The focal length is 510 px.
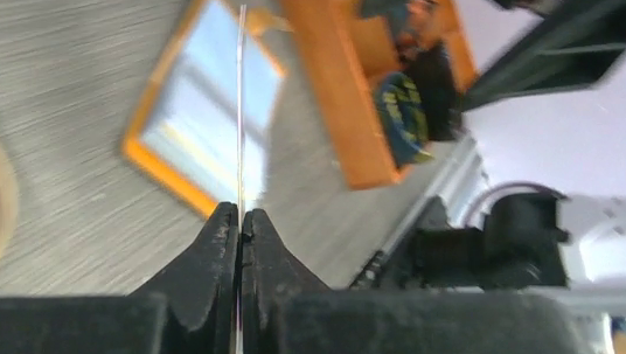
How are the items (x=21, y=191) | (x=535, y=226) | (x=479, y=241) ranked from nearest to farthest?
1. (x=21, y=191)
2. (x=535, y=226)
3. (x=479, y=241)

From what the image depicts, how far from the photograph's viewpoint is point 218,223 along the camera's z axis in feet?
0.399

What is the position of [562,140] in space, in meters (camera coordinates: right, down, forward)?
(0.347, -0.052, 0.758)

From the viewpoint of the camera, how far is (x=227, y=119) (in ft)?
1.098

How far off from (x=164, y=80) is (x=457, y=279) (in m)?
0.355

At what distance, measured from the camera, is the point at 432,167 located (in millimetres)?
670

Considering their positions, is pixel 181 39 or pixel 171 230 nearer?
pixel 171 230

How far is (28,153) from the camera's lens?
9.40 inches

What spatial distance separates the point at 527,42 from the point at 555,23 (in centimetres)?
1.2

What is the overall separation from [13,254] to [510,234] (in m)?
0.409

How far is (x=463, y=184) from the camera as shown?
29.28 inches

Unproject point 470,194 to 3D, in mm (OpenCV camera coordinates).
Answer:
(220, 24, 757)

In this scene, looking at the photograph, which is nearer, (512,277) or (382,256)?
(512,277)

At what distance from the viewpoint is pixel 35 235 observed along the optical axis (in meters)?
0.236

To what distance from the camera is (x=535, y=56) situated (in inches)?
8.62

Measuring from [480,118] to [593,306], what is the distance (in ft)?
1.244

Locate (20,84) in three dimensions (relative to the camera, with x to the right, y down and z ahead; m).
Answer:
(-0.151, -0.047, 0.241)

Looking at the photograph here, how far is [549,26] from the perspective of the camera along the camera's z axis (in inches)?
8.45

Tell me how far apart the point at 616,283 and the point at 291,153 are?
0.953 ft

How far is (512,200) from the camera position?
0.506m

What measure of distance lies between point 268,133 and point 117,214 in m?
0.158

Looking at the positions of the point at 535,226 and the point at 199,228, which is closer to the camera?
the point at 199,228

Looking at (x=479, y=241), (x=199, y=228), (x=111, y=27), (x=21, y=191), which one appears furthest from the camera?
(x=479, y=241)
